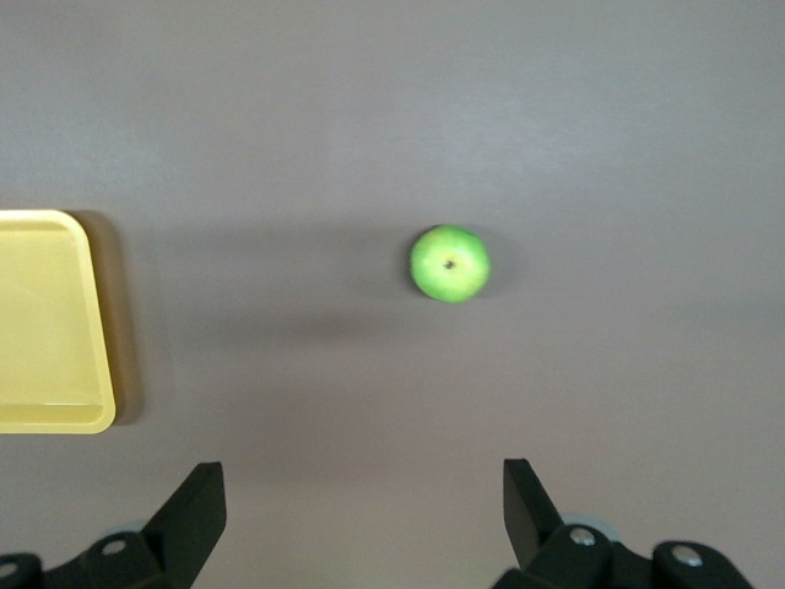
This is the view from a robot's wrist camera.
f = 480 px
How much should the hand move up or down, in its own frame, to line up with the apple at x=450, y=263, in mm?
58 up
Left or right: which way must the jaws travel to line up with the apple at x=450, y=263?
right
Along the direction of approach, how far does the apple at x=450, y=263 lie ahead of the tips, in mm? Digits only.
291
